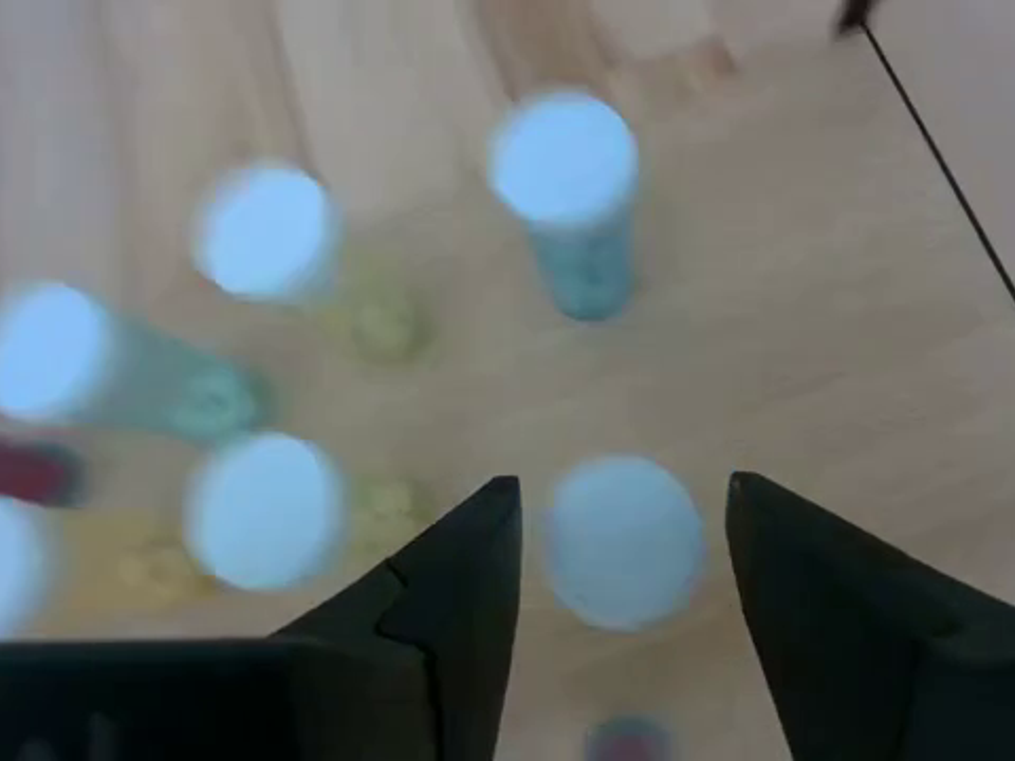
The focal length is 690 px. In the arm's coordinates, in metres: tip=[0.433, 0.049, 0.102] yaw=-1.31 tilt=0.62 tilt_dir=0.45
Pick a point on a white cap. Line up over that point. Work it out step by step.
White cap: pixel (622, 542)
Where the gripper would land: (623, 506)
Gap right in the image ≈ -0.001 m
Gap up in the image ≈ -0.006 m
Image right, in the arm's axes = (cos(yaw), sin(yaw)) = (cos(-1.31), sin(-1.31)) = (0.258, -0.966)
Image up, in the arm's axes = (-sin(yaw), cos(yaw)) = (0.966, 0.258)
Move = gap right · image right + gap up · image up = -0.001 · (0.258, -0.966) + (-0.006) · (0.966, 0.258) = (-0.006, -0.001) m
Goal = tip + move = (0.433, 0.049) + (-0.006, -0.001) = (0.427, 0.048) m
Distance to move = √((-0.006)² + (-0.001)²) = 0.006 m
Lined up before the move (within 0.02 m)? 0.006 < 0.02, so yes
